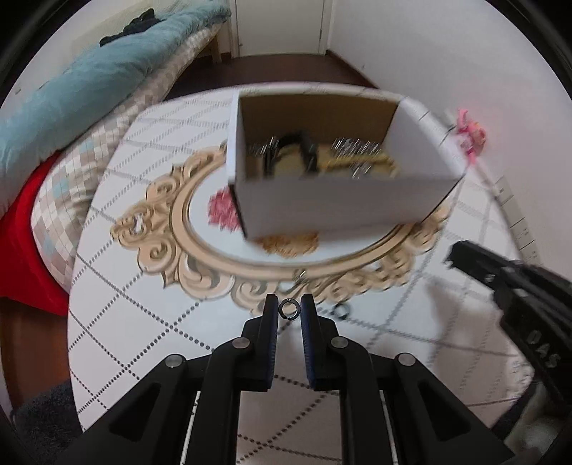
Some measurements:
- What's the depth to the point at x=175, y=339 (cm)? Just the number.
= 13.6
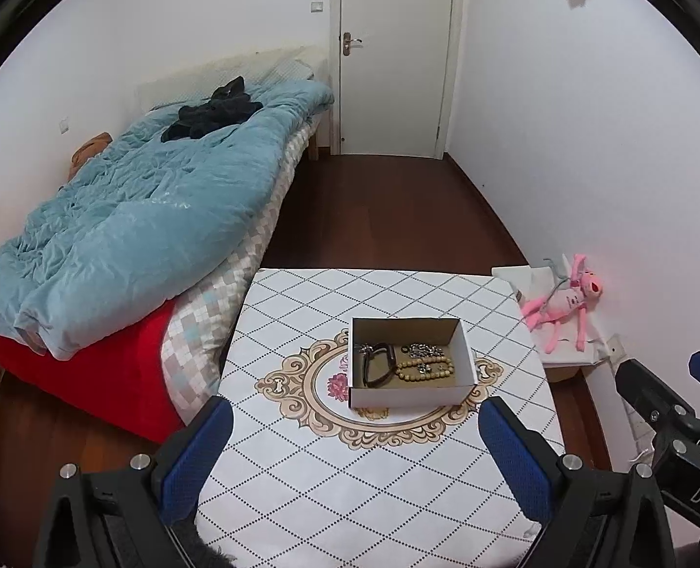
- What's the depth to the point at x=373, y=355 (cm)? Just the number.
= 47.1
